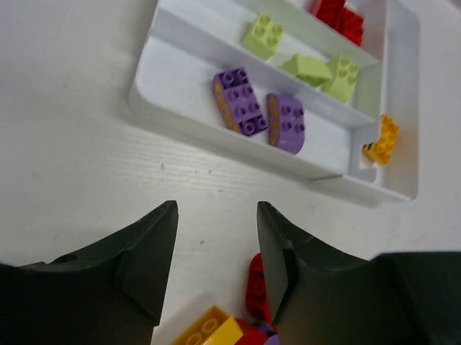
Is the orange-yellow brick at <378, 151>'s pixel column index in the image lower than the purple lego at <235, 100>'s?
no

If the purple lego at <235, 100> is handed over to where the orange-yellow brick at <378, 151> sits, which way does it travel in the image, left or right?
right

